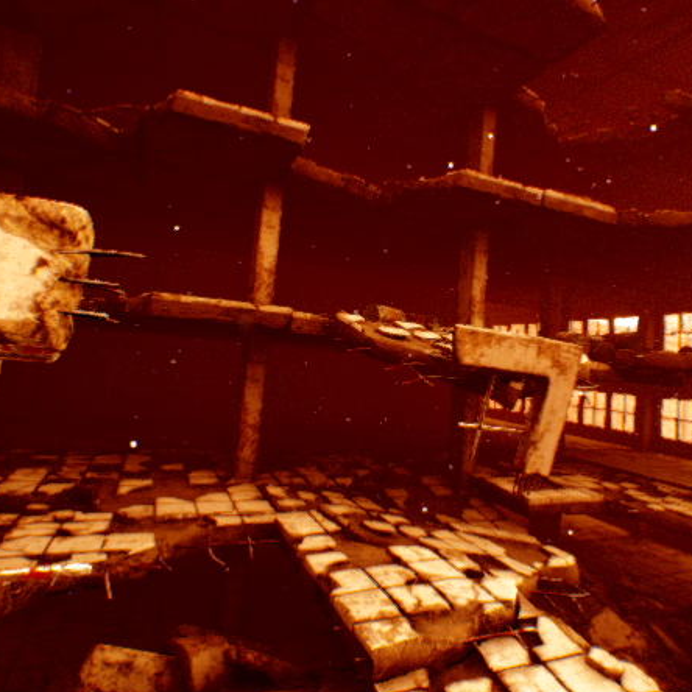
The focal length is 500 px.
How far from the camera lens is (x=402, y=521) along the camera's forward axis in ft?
27.0

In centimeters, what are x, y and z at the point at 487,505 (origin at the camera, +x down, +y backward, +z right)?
(335, -1052, 302)

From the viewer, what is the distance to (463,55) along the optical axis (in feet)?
32.4

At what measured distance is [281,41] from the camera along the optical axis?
9888 mm

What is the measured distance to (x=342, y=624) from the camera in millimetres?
4941

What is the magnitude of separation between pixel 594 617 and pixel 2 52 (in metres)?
16.3

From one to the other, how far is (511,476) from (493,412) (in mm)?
14856

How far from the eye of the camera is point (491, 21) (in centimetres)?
870

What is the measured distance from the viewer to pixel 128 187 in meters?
11.2

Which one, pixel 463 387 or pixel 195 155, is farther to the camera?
pixel 195 155

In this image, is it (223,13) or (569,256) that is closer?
(223,13)

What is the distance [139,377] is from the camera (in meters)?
16.2

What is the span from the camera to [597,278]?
15452 mm

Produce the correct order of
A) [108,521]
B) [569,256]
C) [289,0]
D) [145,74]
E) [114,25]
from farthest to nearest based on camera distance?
1. [569,256]
2. [145,74]
3. [114,25]
4. [289,0]
5. [108,521]

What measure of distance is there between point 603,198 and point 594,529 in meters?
11.8

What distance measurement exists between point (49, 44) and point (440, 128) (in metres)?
9.21

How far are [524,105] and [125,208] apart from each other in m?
10.0

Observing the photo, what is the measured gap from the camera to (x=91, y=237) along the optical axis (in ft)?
8.29

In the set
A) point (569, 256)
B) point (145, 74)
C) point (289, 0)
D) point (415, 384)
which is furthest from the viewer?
point (415, 384)

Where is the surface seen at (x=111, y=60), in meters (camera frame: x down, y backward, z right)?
(-6.57, -11.51, -5.32)

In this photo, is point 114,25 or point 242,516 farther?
point 114,25

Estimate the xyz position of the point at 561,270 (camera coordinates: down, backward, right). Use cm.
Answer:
(-236, -1491, 672)

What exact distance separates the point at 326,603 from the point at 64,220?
4.58m
